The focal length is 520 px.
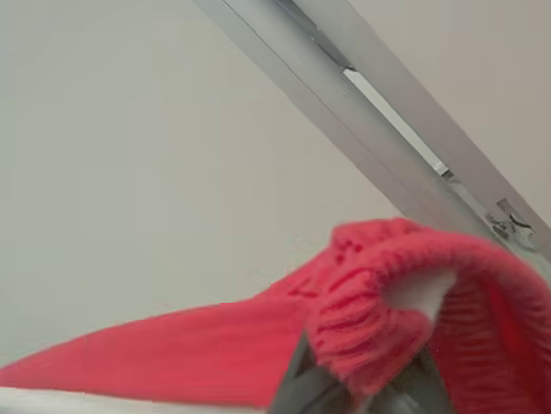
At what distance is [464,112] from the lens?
0.292 meters

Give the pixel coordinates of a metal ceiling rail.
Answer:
(313, 41)

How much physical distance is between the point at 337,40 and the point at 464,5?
0.270 feet

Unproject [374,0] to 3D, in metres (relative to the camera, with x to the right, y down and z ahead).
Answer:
(0.056, -0.118, 0.290)

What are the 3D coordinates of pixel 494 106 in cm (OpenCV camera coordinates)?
(12.4, -5.8, 28.0)

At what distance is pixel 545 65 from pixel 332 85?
0.133 metres

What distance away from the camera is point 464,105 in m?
0.290

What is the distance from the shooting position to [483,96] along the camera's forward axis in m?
0.281

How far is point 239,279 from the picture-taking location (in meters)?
0.487

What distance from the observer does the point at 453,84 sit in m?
0.288

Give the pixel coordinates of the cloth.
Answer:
(154, 358)

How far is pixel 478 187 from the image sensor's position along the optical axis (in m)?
0.313

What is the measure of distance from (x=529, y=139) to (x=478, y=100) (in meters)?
0.037

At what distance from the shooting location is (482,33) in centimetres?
26.4

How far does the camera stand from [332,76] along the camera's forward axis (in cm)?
33.2
